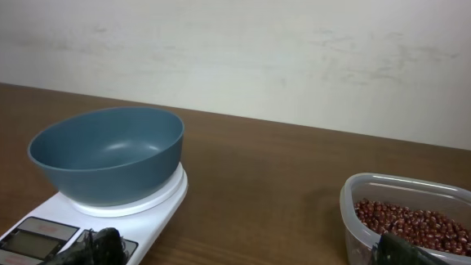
how much further forward from the gripper tips to the white scale near [50, 229]
(1) 121.4 centimeters
(2) 60.6 centimeters
(3) 30.3 centimeters
(4) 15.1 centimeters
=> (4) 15.1 centimeters
Are my finger tips less than 45 centimeters off from the bowl near [105, 154]?
(1) No
(2) Yes
=> (2) Yes
Tell me which way, left or right, the TCP should go for the white scale near [50, 229].
(1) left
(2) right
=> (1) left
